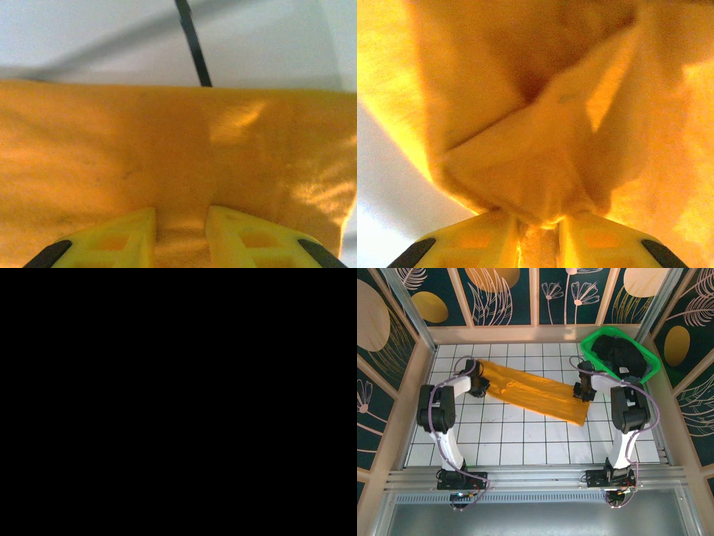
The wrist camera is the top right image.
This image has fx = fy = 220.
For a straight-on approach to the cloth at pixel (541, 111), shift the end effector 0.1 cm right and 4.2 cm up.
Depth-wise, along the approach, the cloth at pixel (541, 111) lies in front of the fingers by 1.2 cm.
